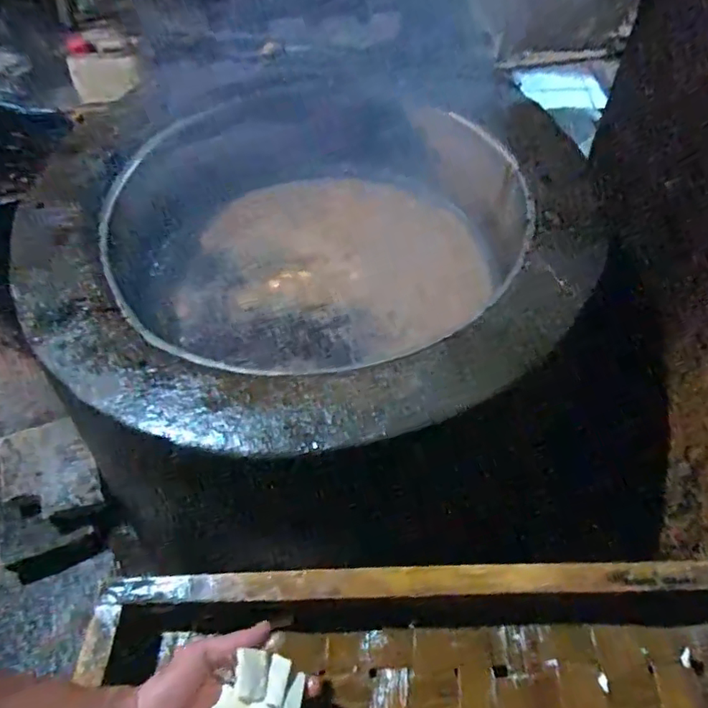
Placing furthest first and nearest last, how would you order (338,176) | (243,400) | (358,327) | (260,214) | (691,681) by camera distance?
1. (338,176)
2. (260,214)
3. (358,327)
4. (243,400)
5. (691,681)

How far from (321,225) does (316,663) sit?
102.7 cm

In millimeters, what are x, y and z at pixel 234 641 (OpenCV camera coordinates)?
(-95, 231, 441)

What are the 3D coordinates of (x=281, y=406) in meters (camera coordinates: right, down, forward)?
(-0.100, 0.074, 0.781)

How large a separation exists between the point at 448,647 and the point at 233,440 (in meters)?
0.393

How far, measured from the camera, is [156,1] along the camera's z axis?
169.3 cm

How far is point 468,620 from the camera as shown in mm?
515

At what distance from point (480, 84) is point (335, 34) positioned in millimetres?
399

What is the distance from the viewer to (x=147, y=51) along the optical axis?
5.991 ft

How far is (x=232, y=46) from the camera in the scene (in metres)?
1.409

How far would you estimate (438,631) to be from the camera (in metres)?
0.513

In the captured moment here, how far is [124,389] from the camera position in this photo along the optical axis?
0.836m

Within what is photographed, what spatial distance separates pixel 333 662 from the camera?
51.0 centimetres

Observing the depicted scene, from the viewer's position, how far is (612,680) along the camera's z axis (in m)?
0.480

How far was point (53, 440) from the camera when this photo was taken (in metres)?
1.310

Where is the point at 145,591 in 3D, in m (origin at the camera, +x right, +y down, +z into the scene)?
(-0.194, 0.222, 0.519)

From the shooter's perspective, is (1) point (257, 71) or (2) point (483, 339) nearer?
(2) point (483, 339)

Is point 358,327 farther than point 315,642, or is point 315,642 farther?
point 358,327

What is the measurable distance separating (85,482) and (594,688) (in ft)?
3.624

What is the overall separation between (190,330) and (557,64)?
1.876 m

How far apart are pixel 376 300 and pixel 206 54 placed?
832mm

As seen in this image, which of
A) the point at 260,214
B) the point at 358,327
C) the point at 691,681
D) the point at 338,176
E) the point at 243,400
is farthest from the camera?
the point at 338,176

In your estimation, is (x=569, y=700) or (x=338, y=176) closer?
(x=569, y=700)
